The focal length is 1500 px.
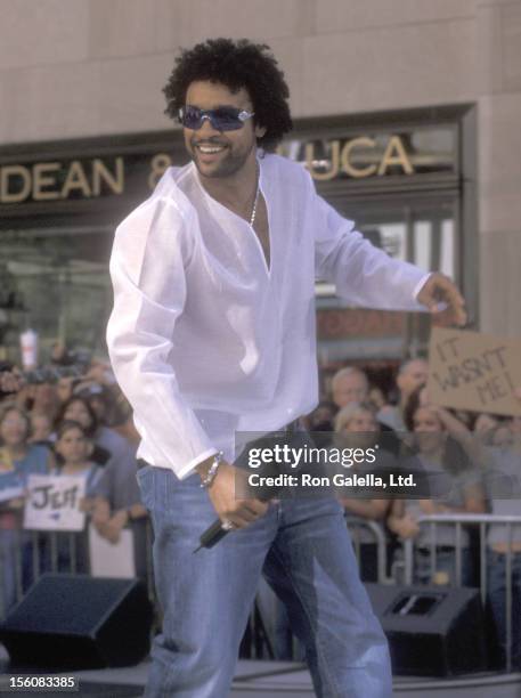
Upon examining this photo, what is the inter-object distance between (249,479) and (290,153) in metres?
6.62

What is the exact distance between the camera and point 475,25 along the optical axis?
8.81 meters

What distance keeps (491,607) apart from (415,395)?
167 cm

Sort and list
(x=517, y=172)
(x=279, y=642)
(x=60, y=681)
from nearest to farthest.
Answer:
(x=60, y=681) < (x=279, y=642) < (x=517, y=172)

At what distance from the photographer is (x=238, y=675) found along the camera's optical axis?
631cm

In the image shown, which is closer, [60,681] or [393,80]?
[60,681]

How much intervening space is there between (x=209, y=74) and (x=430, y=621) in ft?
11.5

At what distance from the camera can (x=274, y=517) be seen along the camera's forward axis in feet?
10.5

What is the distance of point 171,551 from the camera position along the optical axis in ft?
10.2

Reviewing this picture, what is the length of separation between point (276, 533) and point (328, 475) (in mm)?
193

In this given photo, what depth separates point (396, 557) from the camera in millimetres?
7055

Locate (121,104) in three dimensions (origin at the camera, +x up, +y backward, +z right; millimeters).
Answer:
(1578, -9703, -897)

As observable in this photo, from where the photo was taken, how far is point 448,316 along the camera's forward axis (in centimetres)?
343

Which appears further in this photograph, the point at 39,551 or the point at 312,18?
the point at 312,18

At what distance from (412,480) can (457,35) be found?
20.1 feet

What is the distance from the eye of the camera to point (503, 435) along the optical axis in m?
4.20

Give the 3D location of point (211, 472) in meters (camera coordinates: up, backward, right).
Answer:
(-0.24, -2.96, -0.10)

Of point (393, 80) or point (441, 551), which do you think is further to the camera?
point (393, 80)

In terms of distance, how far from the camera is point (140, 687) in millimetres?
5961

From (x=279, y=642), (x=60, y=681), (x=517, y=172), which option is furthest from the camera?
(x=517, y=172)

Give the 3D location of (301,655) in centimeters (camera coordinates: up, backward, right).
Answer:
(-137, -673, 18)

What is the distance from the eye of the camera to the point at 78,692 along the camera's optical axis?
5.20 m

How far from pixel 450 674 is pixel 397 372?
286 cm
